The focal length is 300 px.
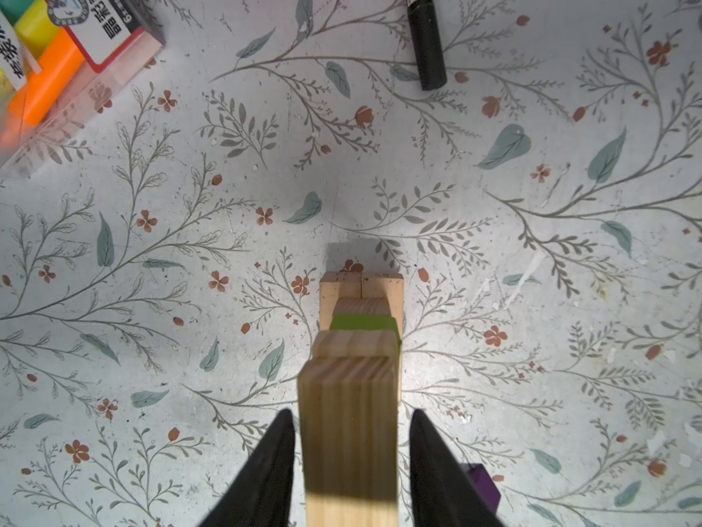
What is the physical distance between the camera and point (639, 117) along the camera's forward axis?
174 millimetres

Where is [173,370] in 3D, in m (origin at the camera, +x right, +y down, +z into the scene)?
(-0.131, 0.074, 0.221)

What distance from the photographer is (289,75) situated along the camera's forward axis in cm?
18.4

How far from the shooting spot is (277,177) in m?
0.194

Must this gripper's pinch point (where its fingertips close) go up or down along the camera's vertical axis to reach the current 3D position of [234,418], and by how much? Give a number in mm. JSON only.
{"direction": "down", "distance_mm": 60}

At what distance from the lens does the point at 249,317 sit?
21.0 cm

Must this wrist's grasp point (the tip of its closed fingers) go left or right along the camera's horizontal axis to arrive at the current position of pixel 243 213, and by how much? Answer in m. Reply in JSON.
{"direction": "left", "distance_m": 0.072}

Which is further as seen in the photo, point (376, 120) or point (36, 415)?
point (36, 415)

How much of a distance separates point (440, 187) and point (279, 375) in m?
0.165

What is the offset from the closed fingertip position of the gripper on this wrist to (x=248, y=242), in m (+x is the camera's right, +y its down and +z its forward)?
(-0.069, -0.062, 0.107)

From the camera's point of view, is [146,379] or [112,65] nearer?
[112,65]

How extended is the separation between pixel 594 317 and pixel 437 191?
0.425ft

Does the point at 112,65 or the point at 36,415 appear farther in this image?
the point at 36,415

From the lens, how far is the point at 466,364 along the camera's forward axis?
0.205 metres

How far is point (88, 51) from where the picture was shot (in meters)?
0.172

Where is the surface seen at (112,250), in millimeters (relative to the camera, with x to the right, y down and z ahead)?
(-169, -9, 210)

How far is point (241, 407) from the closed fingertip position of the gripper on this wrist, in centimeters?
15.8

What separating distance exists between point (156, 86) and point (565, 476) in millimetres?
375

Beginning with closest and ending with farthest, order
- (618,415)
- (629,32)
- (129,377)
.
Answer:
(629,32), (618,415), (129,377)

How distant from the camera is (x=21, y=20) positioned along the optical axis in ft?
0.567

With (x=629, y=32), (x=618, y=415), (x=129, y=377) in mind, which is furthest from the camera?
(x=129, y=377)

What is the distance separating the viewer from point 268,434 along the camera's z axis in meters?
0.079

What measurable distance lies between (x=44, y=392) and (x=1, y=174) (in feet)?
0.506

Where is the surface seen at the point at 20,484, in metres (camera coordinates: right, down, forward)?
(-0.271, 0.170, 0.246)

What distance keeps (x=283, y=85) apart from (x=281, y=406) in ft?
0.678

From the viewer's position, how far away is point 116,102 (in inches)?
7.63
